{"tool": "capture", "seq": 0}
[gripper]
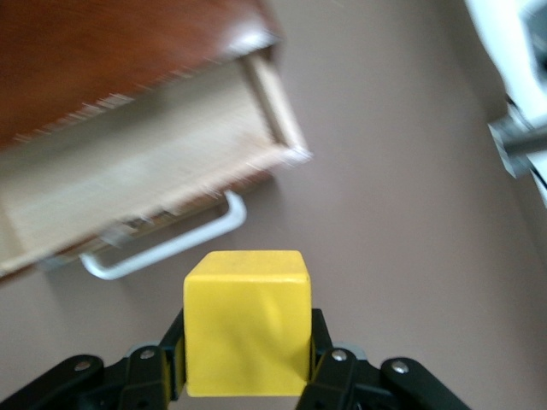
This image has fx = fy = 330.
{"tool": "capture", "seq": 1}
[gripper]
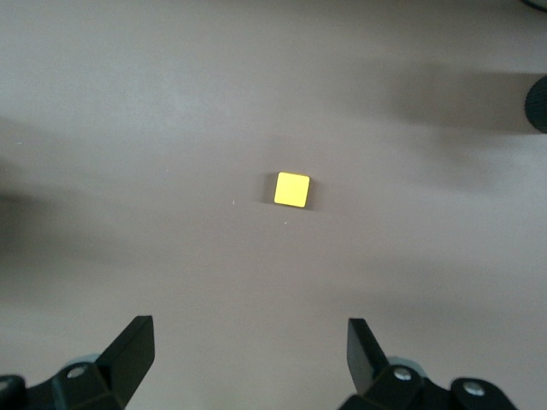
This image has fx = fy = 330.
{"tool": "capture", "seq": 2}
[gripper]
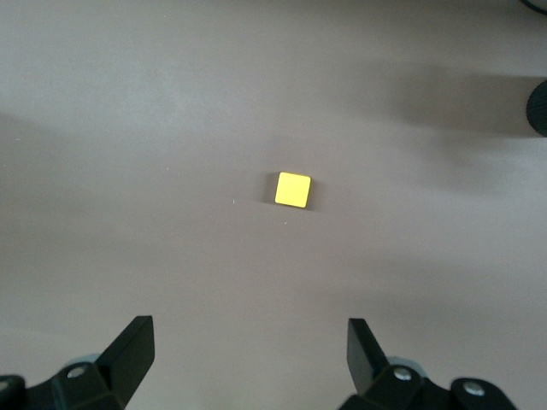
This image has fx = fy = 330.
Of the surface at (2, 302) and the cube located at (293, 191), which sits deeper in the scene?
the surface at (2, 302)
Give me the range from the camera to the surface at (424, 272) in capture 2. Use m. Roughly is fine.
~0.58 m
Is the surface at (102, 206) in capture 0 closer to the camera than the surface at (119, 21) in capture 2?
yes
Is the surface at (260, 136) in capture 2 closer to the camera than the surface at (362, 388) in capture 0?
no
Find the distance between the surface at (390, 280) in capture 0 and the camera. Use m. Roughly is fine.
~0.51 m
